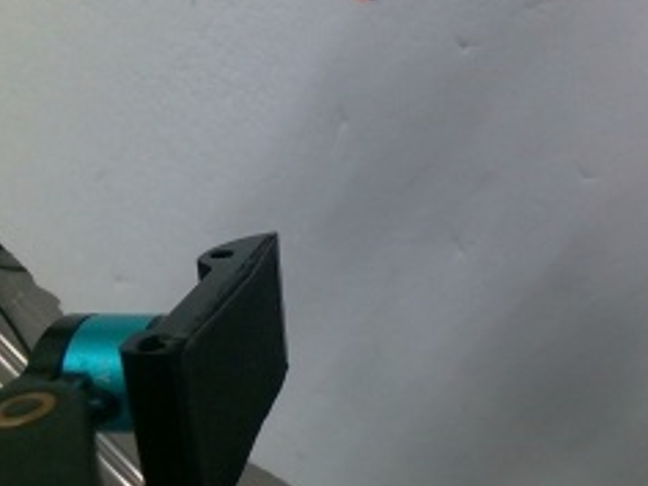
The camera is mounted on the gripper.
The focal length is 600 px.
Not the pixel distance, the real one: how far is the spot at pixel (81, 297) from the spot at pixel (547, 344)? Tell me briefly.
approx 144 millimeters
Not the pixel distance, the real one: how far is the spot at pixel (448, 405) from the spot at pixel (473, 286)? Tell me briefly.
approx 34 millimeters
Not the pixel distance, the real one: how far is the spot at pixel (166, 237) from the spot at pixel (45, 399)? Tell me briefly.
approx 114 millimeters
Would you say the spot at pixel (547, 344) is behind the spot at pixel (45, 399), depth-wise, from the camera's view? Yes or no?
yes
Is the distance from the camera to the spot at pixel (166, 237) smaller than the distance from the camera to the spot at pixel (448, 405)? Yes or no?
no
Would you say the spot at pixel (473, 286) sits under 250 millimeters away from the camera? Yes or no?
yes
which is deeper the spot at pixel (363, 413) or the spot at pixel (81, 297)
Answer in a sentence.
The spot at pixel (81, 297), it's more distant.
